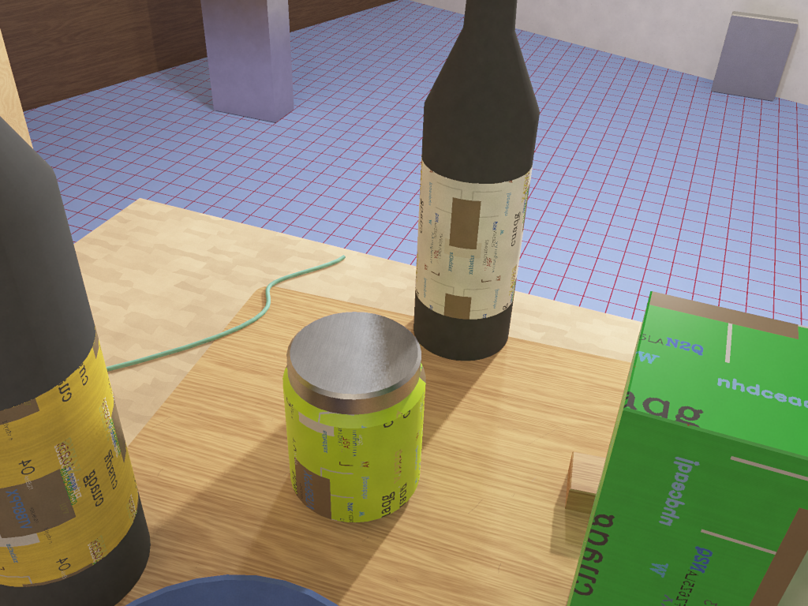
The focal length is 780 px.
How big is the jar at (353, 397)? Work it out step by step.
Real size ≈ 12.3 cm
Opposite edges: (353, 312), (353, 521)
Size in pixels = 521 − 312 = 209 px
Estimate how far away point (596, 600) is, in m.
0.32
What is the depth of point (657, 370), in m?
0.28
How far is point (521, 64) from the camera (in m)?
0.48
